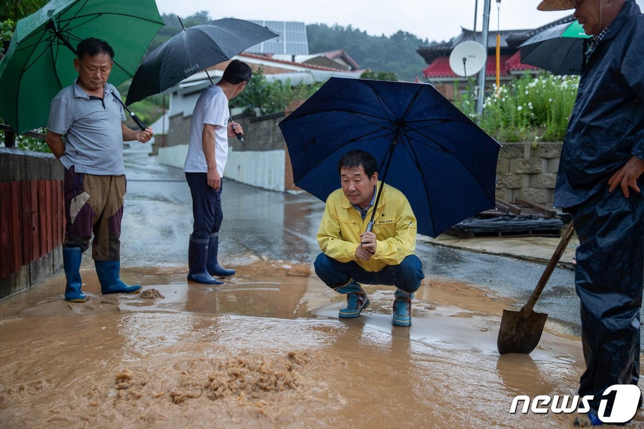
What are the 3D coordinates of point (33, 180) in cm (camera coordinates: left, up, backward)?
(245, 29, -493)

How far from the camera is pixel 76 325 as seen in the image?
3.43 metres

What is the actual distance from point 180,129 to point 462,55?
15.7 meters

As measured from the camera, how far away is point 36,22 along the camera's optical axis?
3654 millimetres

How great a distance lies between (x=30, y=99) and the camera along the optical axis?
444cm

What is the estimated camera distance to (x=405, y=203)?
12.1ft

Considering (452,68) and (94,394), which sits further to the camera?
(452,68)

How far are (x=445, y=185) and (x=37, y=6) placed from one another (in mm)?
3941

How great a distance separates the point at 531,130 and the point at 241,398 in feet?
30.4

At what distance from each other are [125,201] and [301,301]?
7.88 meters

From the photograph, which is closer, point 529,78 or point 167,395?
point 167,395

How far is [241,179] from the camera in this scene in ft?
60.8

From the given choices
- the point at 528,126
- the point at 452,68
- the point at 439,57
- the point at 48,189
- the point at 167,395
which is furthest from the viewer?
the point at 439,57

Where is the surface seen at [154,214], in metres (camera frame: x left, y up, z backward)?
(2.85, -0.01, -9.88)

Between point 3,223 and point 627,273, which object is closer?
point 627,273

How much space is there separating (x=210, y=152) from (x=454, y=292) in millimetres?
2440

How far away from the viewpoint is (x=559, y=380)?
2.87 meters

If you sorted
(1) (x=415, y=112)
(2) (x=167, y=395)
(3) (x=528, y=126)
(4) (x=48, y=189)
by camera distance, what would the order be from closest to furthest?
(2) (x=167, y=395) → (1) (x=415, y=112) → (4) (x=48, y=189) → (3) (x=528, y=126)

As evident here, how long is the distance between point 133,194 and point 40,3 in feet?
26.2

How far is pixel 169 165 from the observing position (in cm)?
2550

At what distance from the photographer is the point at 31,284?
16.0ft

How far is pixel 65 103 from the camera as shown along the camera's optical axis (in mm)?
4121

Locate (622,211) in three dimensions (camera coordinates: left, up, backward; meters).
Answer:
(-1.26, 0.01, -2.44)
